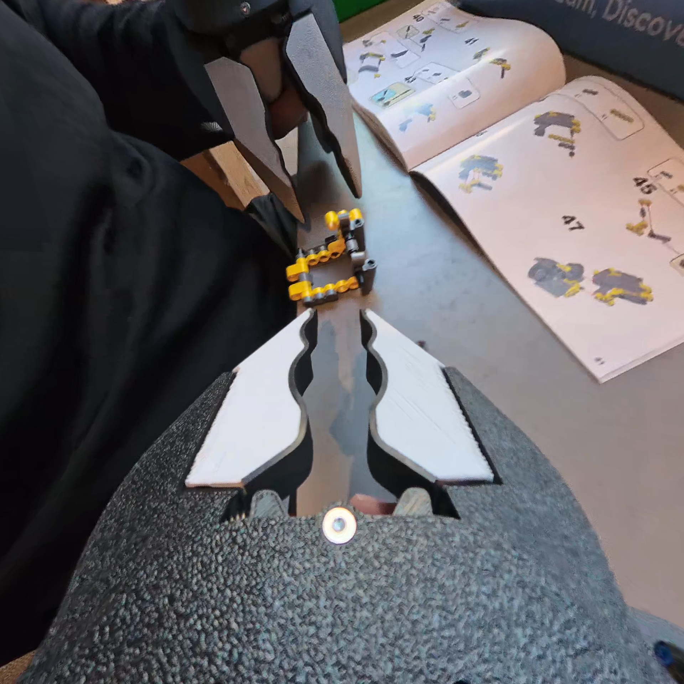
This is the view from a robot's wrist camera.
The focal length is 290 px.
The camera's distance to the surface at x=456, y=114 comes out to 8 in.
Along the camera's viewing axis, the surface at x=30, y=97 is 6 in out.
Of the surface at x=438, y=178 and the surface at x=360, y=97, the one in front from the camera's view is the surface at x=438, y=178.
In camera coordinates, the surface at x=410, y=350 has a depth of 4 in.
